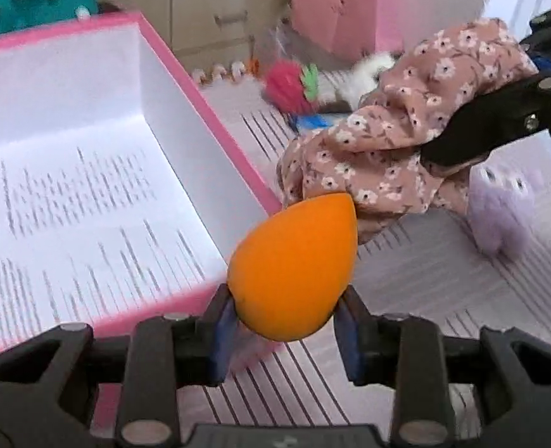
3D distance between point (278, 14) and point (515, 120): 1284 mm.
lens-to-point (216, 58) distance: 1291 mm.
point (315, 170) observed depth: 161 mm.
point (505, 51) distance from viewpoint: 133 mm.
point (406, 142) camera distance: 147 mm.
